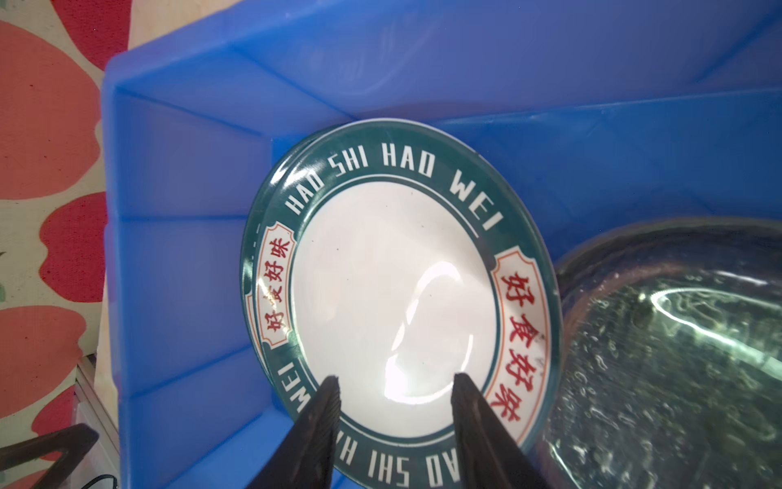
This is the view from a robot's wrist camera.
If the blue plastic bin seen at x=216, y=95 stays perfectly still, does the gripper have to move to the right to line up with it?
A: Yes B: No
B
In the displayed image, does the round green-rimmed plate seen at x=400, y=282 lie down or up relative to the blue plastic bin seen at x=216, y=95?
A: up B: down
B
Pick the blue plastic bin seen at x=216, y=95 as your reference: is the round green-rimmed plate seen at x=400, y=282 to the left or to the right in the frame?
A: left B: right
B
